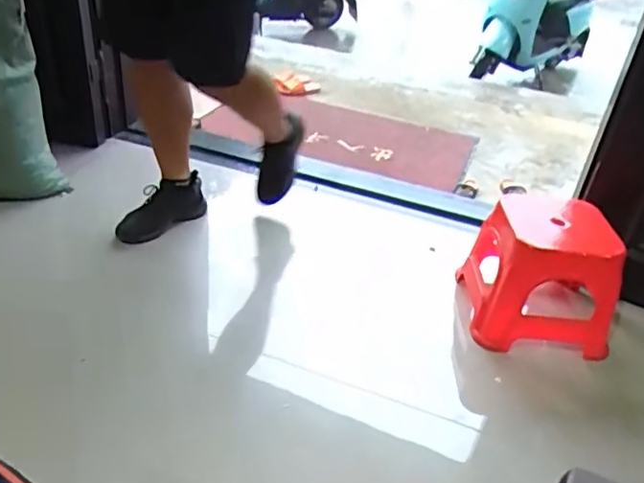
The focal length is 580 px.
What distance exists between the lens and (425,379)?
2202 mm

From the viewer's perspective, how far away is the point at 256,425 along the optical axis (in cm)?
205.6

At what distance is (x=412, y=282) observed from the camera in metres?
2.094

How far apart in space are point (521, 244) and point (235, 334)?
1.006 meters

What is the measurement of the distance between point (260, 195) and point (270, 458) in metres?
0.920

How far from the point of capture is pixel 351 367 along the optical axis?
2278mm

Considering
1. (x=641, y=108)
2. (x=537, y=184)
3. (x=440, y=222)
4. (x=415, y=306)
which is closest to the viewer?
(x=641, y=108)

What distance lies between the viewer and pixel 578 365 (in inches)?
54.13

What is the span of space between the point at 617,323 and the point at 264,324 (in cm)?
104.4

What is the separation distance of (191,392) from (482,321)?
1074mm

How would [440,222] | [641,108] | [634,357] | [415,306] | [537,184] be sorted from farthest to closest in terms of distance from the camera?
[537,184]
[415,306]
[440,222]
[634,357]
[641,108]

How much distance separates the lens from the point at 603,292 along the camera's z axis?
1289mm

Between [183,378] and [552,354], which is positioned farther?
[183,378]

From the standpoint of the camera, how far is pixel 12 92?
5.176ft

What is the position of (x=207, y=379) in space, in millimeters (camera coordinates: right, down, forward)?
(-387, 464, 1956)

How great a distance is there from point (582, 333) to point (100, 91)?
81.39 inches

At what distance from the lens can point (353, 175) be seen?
1.903 metres

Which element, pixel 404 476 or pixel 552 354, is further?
pixel 404 476

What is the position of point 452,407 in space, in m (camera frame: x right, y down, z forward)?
(0.489, 0.621, 2.171)

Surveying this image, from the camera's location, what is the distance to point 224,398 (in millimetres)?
2005

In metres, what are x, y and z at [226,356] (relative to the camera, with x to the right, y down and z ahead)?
(-0.319, 0.383, 1.937)

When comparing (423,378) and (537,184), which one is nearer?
(423,378)

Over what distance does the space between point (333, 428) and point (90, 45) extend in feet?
5.375
